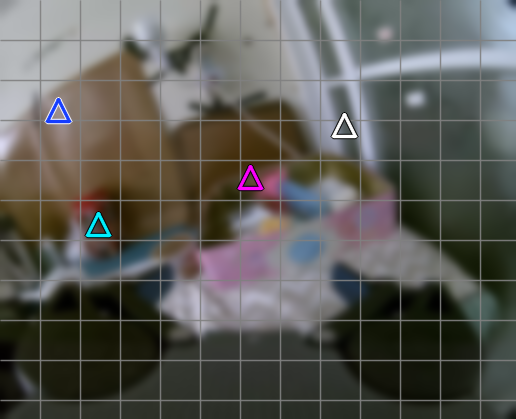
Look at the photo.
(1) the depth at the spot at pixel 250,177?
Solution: The spot at pixel 250,177 sits about 57.7 centimetres away.
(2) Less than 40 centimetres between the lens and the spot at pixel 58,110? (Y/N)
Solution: N
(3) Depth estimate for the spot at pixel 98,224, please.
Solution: Somewhere near 54.3 centimetres.
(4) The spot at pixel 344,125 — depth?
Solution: Maybe 58.7 centimetres.
